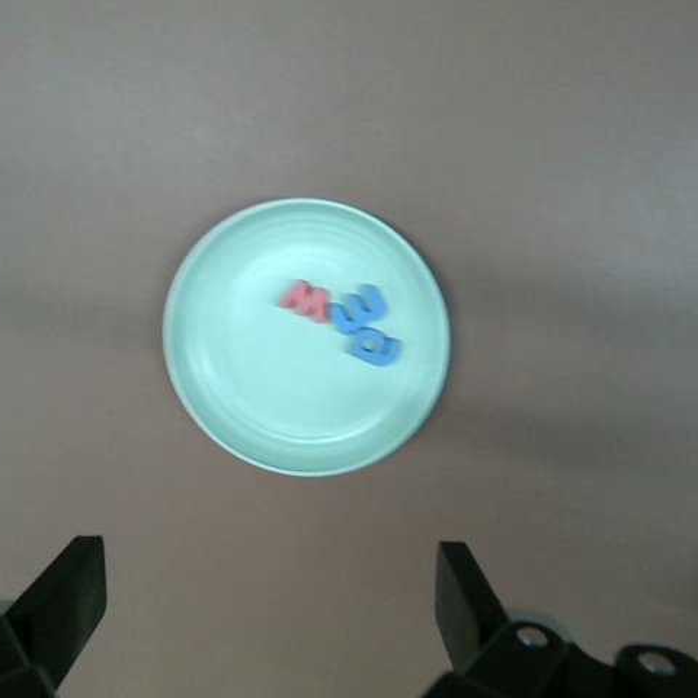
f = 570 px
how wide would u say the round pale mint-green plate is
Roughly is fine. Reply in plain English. The round pale mint-green plate: about 20cm.
